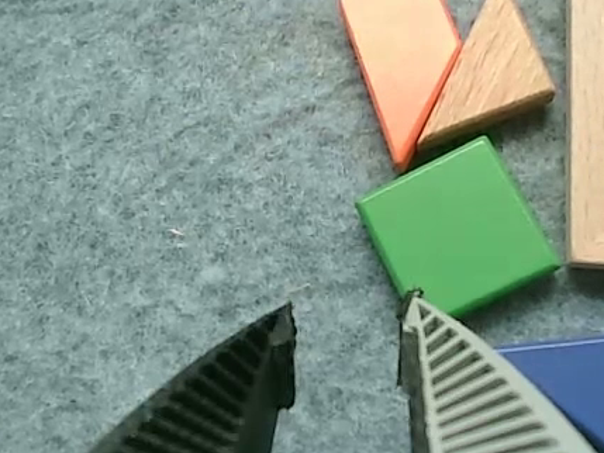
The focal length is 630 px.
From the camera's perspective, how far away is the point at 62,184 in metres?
0.187

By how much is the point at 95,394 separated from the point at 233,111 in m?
0.084

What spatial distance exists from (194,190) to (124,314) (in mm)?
38

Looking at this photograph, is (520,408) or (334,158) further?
(334,158)

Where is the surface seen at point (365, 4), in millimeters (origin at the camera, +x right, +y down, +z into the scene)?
(16, -57, 163)

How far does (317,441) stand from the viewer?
0.151 metres

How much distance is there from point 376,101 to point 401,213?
29mm

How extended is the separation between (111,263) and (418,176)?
0.285ft

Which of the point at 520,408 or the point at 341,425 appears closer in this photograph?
the point at 520,408

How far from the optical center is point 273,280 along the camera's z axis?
16.3cm

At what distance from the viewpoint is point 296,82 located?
0.572 feet

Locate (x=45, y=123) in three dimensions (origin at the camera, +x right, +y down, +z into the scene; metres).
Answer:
(-0.076, -0.031, 0.193)

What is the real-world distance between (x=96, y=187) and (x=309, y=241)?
2.56 inches

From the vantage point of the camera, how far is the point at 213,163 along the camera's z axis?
175mm

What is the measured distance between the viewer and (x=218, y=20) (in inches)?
7.29

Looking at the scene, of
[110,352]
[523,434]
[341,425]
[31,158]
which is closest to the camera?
[523,434]

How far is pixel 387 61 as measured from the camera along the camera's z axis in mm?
158

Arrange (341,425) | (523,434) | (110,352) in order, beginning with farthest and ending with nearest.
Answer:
1. (110,352)
2. (341,425)
3. (523,434)

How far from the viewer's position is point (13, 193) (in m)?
0.190

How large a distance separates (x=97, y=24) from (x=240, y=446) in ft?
0.493

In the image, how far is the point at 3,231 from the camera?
0.618 ft

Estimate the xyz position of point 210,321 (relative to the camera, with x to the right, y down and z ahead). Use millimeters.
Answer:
(-24, 25, 165)

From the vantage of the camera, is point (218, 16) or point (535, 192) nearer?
point (535, 192)
